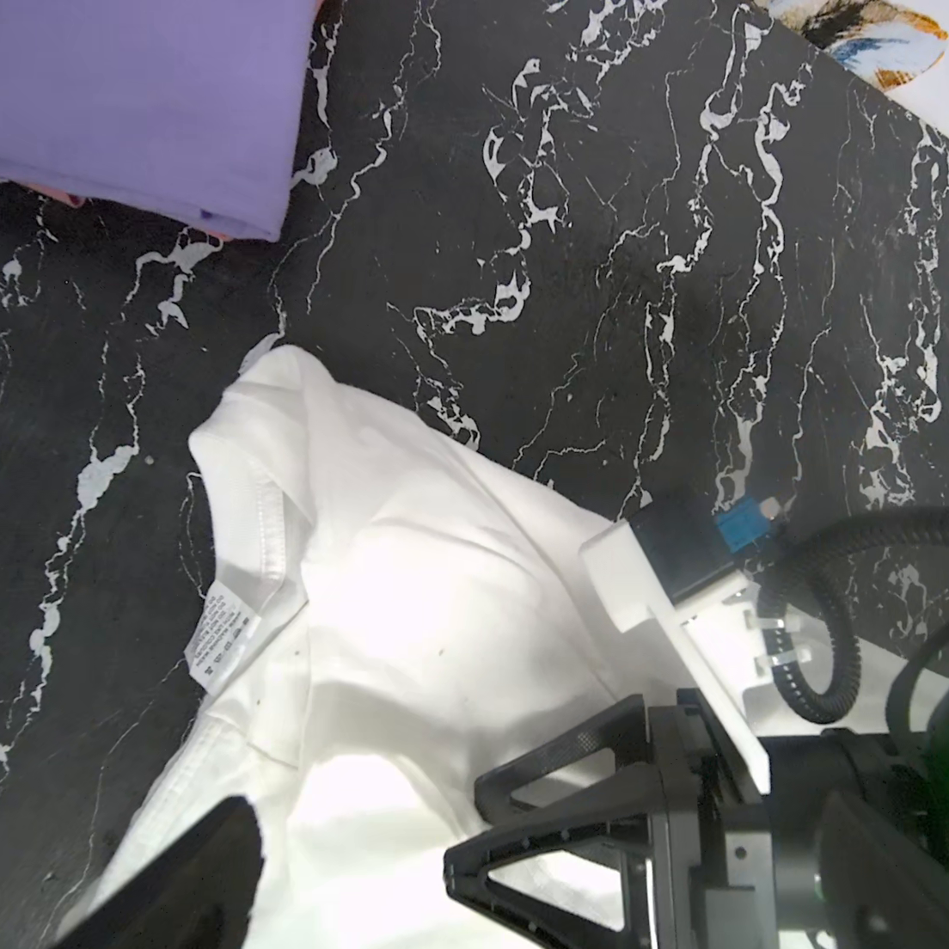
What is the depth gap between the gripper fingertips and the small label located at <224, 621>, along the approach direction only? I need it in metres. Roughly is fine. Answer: around 0.12 metres
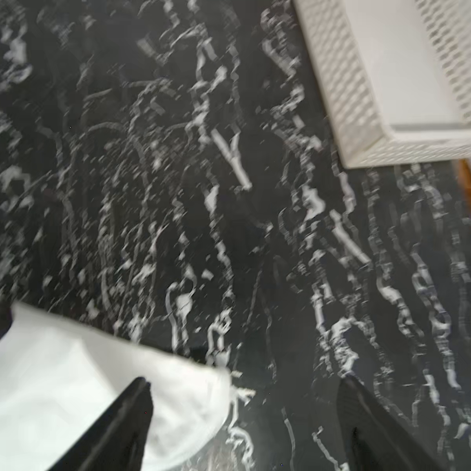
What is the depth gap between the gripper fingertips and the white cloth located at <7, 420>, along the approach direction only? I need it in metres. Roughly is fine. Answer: around 0.05 metres
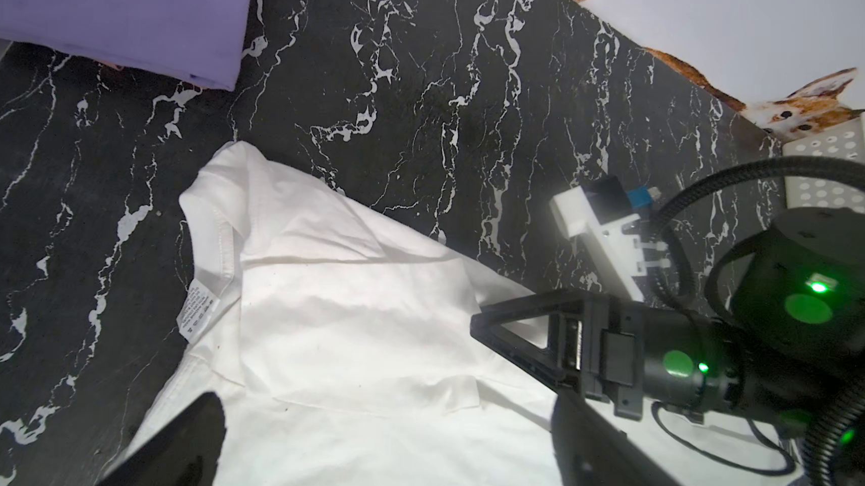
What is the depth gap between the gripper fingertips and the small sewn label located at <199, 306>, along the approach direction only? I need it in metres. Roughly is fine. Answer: around 0.12 metres
